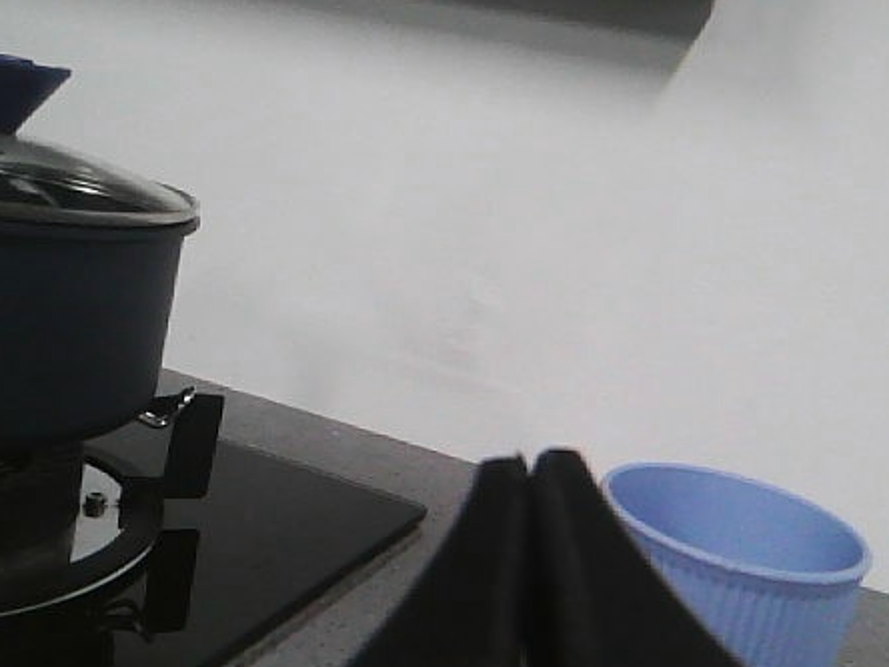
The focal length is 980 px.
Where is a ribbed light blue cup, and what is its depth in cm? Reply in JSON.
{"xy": [721, 525], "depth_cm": 32.0}
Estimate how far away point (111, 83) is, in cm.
67.3
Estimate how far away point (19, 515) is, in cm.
37.4
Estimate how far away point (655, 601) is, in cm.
7.5
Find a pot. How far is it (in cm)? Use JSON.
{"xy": [37, 255], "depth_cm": 33.3}
